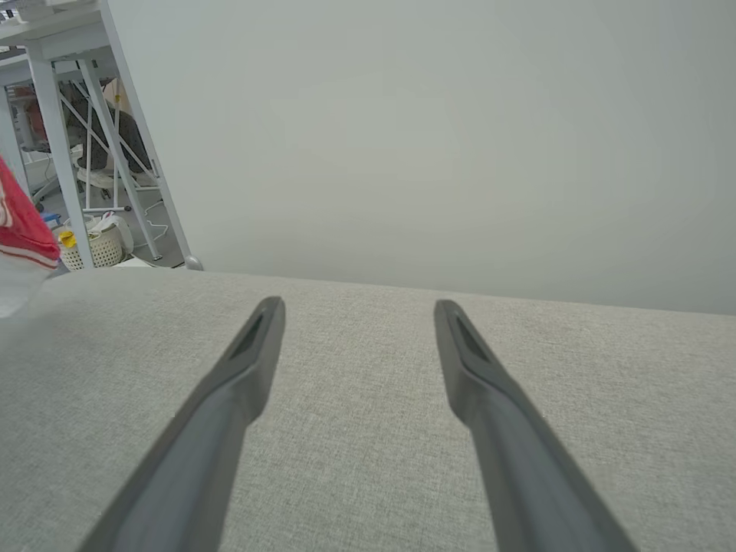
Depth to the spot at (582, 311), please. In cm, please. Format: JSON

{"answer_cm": 31.9}

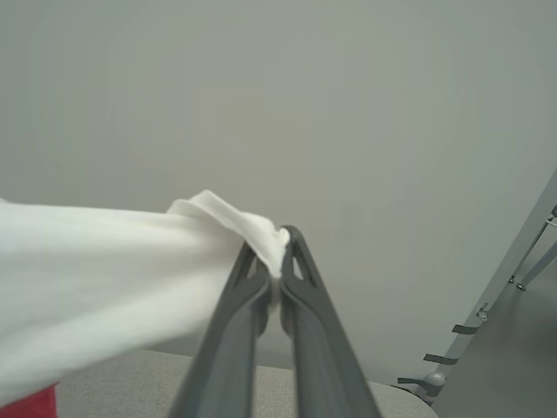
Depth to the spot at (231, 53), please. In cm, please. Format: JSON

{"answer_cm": 43.4}

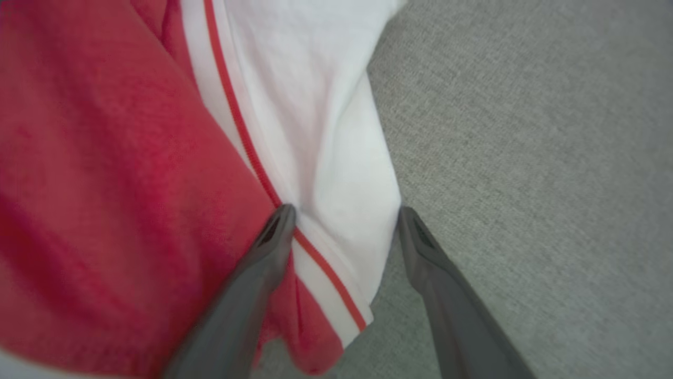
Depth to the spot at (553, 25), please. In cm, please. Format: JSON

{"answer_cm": 10.6}

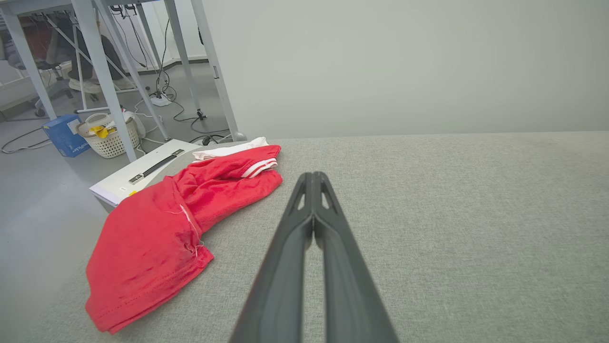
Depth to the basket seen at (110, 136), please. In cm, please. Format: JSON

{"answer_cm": 102.8}

